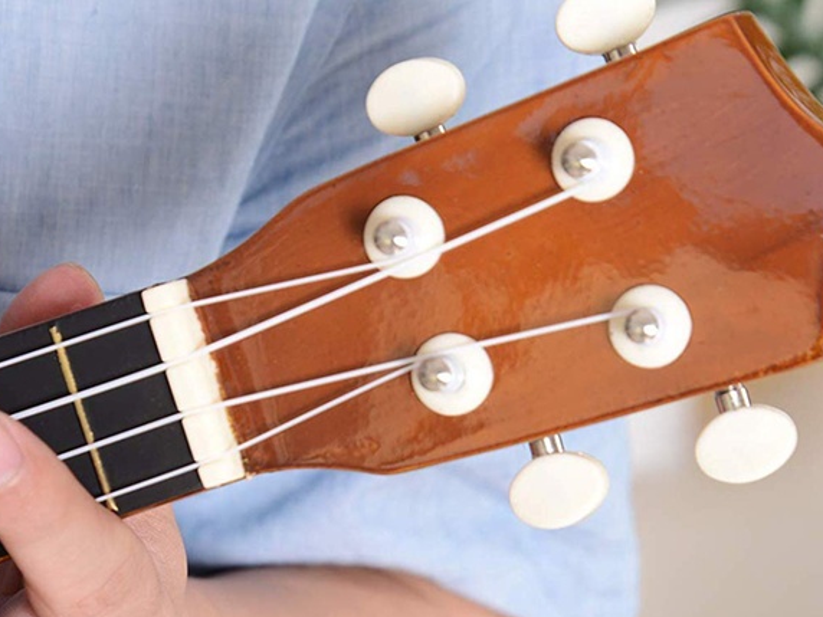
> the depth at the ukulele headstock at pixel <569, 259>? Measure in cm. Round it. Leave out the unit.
33
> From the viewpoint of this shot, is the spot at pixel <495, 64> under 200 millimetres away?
Nope.
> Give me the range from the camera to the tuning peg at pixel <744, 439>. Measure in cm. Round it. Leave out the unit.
32
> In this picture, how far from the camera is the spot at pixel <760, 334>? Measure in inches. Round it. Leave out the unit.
13
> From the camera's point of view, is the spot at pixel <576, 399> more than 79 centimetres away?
Nope.
